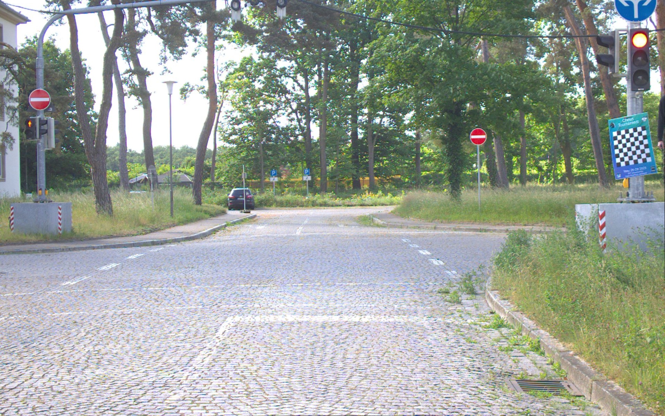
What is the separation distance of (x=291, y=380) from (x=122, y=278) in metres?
11.2

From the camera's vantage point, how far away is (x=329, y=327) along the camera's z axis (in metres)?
12.7

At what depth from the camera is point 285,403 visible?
26.8 feet

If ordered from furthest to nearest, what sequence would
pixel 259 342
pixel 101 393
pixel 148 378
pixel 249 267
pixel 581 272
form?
pixel 249 267 > pixel 581 272 > pixel 259 342 > pixel 148 378 > pixel 101 393

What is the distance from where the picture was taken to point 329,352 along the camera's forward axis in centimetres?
1069

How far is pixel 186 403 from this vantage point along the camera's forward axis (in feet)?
26.9

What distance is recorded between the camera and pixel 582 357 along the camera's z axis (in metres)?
10.2

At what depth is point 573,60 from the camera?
78.7 m

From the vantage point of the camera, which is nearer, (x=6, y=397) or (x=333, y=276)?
(x=6, y=397)

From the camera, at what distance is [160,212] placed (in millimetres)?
41888

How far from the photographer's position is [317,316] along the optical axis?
44.6 feet

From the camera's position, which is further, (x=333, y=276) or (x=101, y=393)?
(x=333, y=276)

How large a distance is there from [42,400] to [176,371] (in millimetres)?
1399

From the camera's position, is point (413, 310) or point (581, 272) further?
point (413, 310)

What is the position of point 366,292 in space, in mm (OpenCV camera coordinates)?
(510, 1215, 16496)

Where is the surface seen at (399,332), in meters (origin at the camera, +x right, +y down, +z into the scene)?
(0.72, 1.32, 12.22)

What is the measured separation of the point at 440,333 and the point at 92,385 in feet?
14.1

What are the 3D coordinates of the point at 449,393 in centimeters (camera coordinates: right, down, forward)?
(88, 138, 873)

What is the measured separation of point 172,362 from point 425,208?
42.1 m

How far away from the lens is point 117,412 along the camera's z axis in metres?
7.88

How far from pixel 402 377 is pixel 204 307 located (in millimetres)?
5653

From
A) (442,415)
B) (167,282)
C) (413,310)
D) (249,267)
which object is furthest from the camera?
(249,267)

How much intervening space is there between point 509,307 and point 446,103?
1195 inches
